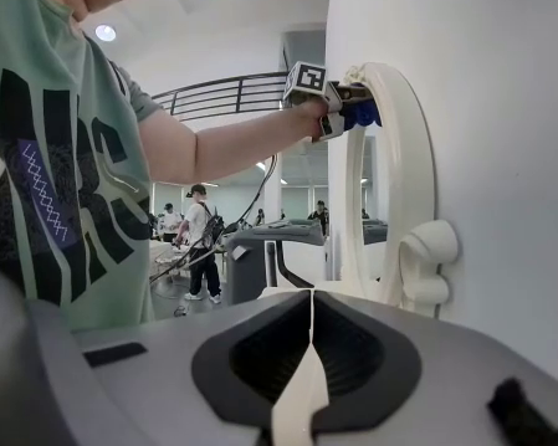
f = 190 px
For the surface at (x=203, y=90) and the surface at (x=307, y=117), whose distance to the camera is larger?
The surface at (x=203, y=90)
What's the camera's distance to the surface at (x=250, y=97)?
8.9 ft
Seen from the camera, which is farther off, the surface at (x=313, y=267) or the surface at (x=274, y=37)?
The surface at (x=274, y=37)
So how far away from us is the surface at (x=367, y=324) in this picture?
0.2 ft
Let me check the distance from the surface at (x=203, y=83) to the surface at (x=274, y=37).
5.1 ft
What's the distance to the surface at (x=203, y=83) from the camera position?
9.2 ft
